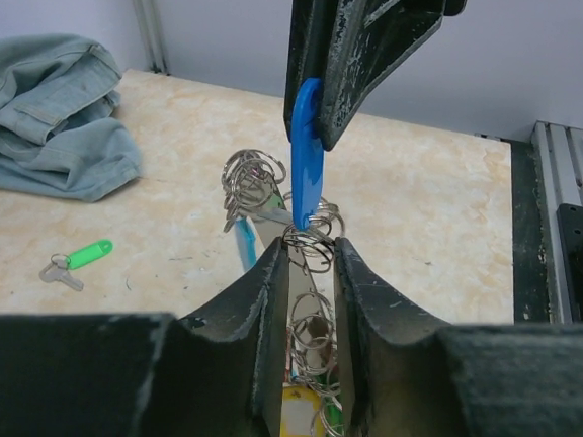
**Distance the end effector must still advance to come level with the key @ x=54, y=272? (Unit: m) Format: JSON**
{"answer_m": 0.113}

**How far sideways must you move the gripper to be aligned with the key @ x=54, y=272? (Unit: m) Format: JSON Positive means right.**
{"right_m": -0.261}

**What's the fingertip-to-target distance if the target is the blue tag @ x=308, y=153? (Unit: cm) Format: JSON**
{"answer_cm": 4.9}

